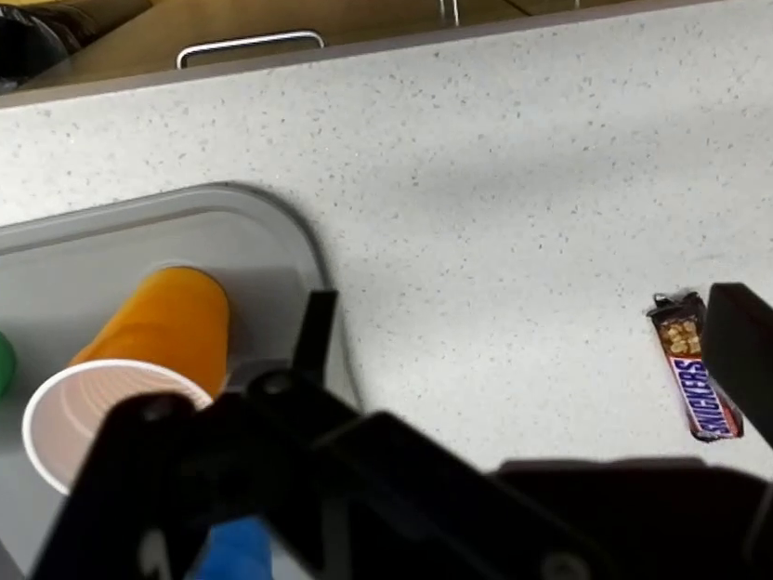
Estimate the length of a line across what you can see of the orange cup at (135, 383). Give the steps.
Real size: about 13.3 cm
Endpoints: (44, 477), (224, 293)
Apparent size = sqrt((224 - 44)^2 + (477 - 293)^2) = 257 px
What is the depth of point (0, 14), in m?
0.70
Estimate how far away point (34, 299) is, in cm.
41.2
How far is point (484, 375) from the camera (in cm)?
46.6
